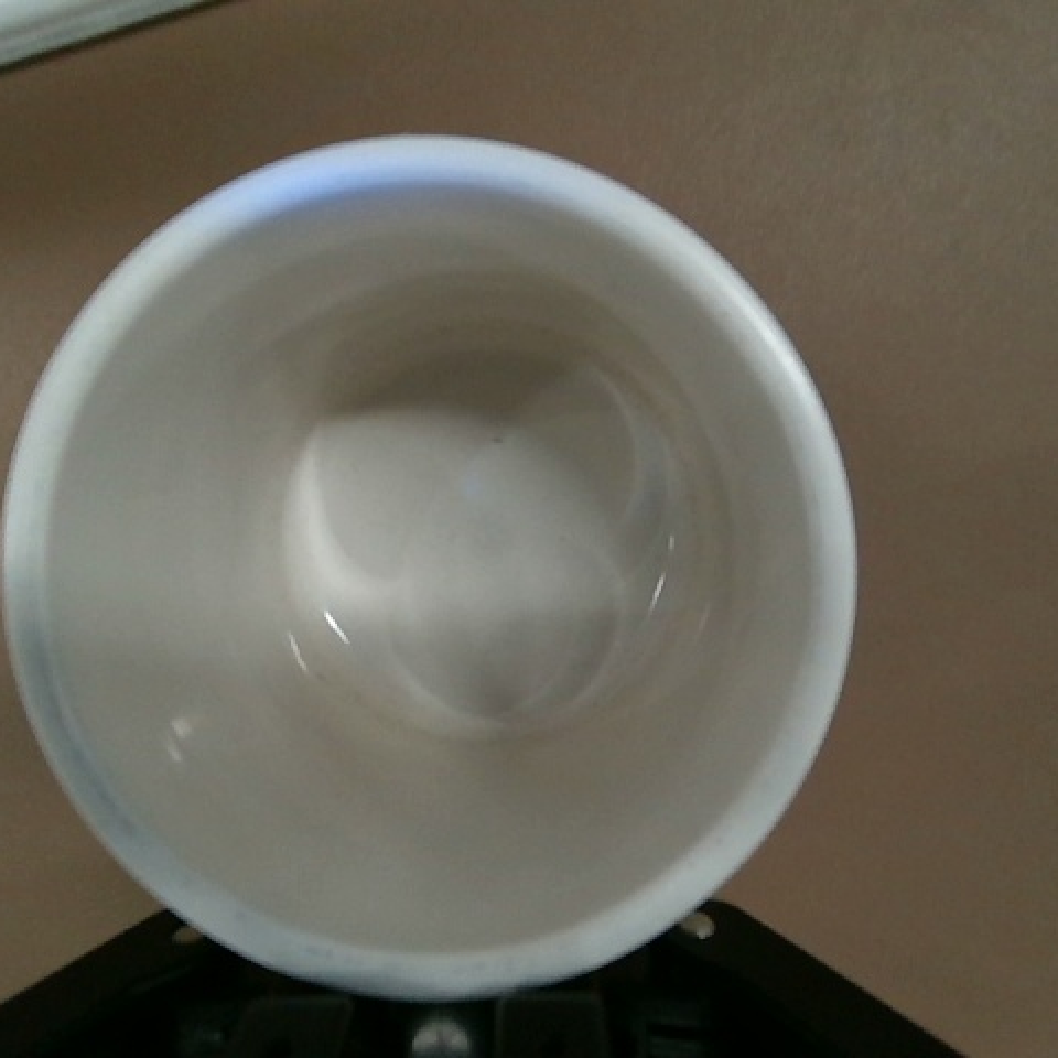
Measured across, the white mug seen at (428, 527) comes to 9.6cm.
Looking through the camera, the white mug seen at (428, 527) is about 17.3cm away.
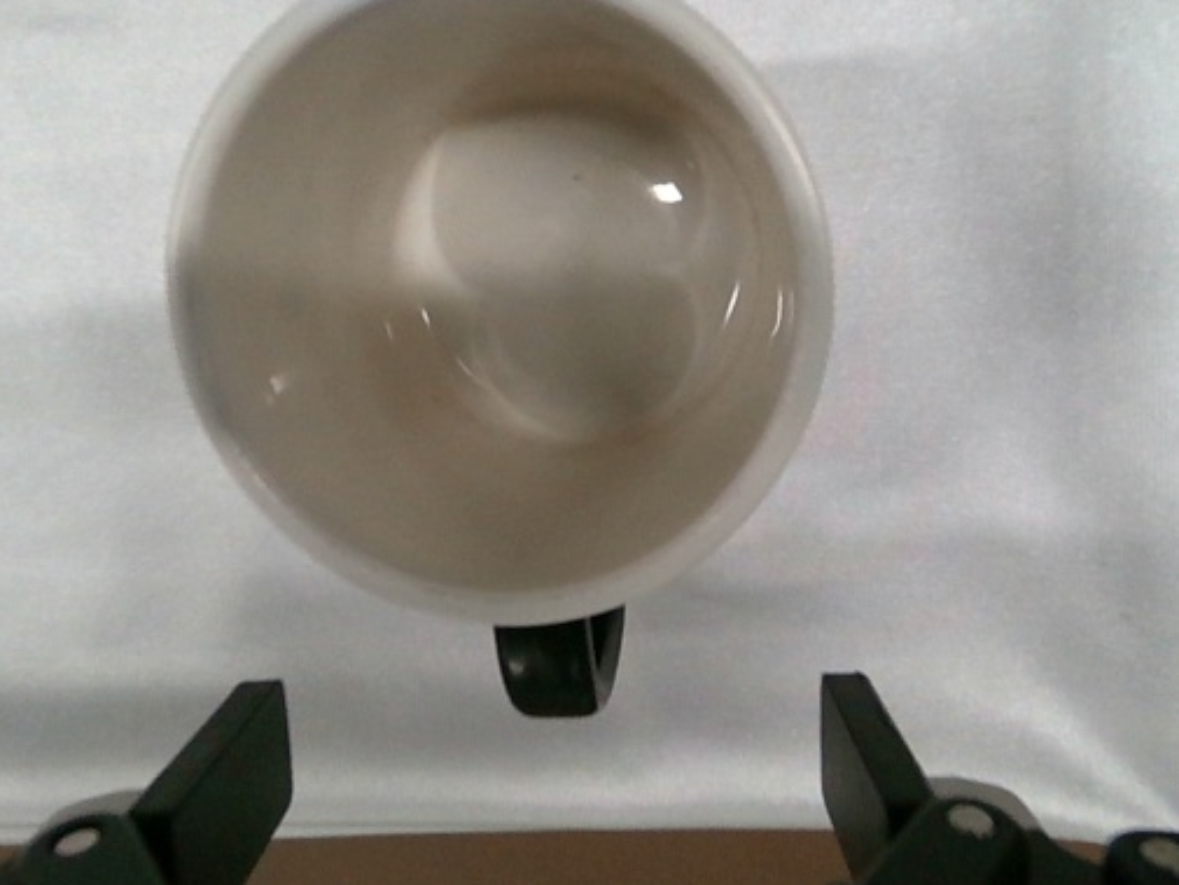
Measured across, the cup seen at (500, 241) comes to 10.7cm.
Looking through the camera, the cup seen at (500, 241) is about 20.6cm away.
